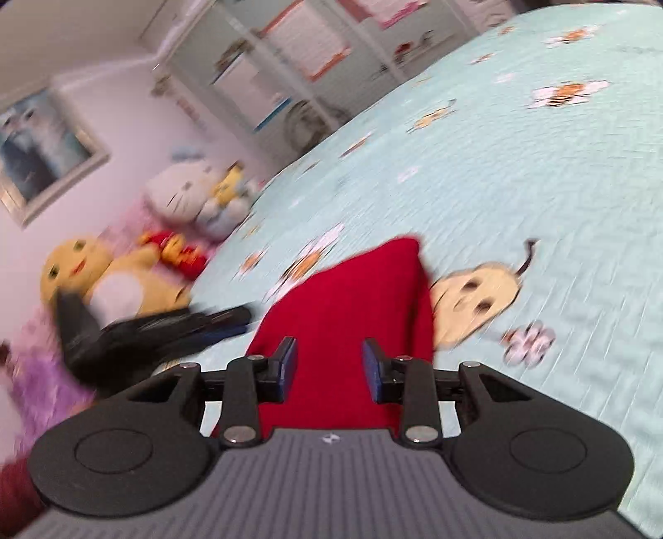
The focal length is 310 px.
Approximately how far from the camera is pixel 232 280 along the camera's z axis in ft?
2.738

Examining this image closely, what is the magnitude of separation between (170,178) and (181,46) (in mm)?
1751

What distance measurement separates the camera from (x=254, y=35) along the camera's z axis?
1907 mm

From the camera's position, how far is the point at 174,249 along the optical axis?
131.9 centimetres

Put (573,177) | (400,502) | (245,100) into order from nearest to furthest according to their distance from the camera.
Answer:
(400,502) → (573,177) → (245,100)

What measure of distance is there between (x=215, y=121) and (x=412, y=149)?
96.74 inches

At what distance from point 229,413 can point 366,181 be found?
0.588 meters

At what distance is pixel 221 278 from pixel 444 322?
0.853 metres

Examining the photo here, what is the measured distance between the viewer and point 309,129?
2.432 metres

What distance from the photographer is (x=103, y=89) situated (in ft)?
4.893

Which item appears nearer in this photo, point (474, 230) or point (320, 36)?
point (474, 230)

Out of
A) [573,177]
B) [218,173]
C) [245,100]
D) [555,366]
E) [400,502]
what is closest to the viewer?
[400,502]

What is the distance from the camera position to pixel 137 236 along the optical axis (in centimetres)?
133.4

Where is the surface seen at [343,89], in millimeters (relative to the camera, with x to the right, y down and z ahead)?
(78, -1470, 2143)

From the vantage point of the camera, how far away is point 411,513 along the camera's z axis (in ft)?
0.133

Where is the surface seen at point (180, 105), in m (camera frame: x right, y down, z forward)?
(-1.291, -1.411, 2.076)

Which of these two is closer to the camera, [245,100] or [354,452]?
[354,452]

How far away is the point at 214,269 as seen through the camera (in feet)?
3.791

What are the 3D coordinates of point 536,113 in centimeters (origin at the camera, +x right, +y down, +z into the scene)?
(28.5, -22.5, 31.9)

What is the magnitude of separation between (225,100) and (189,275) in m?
1.870

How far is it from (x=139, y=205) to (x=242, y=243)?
0.818 metres

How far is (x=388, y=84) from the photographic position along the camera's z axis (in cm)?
204.7
